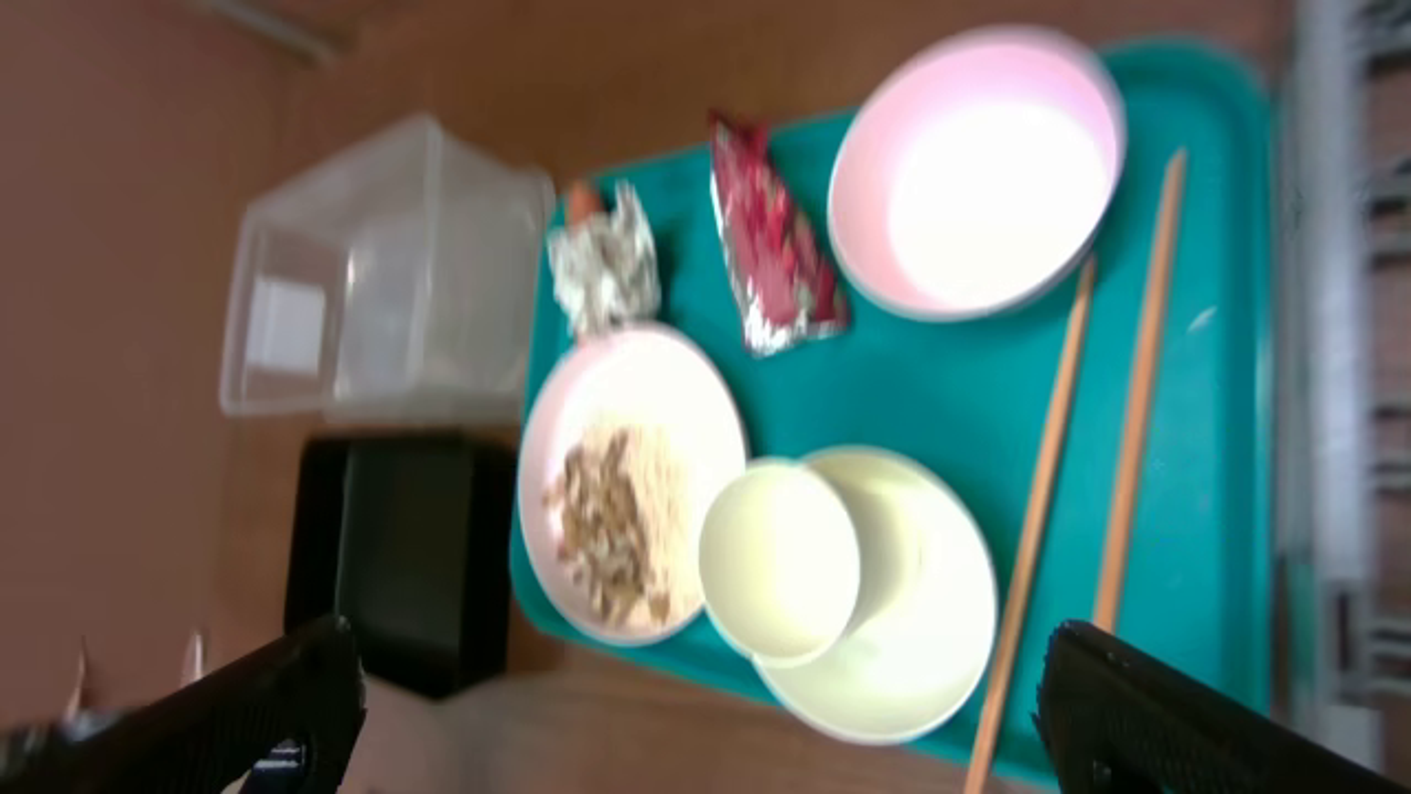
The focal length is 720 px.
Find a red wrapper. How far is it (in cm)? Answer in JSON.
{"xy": [790, 301], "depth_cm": 35.4}
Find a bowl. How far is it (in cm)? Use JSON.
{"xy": [640, 376], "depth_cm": 43.4}
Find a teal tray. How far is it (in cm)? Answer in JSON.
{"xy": [922, 389], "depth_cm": 34.1}
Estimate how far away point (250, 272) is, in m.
0.639
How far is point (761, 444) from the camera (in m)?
0.393
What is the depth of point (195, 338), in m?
0.840
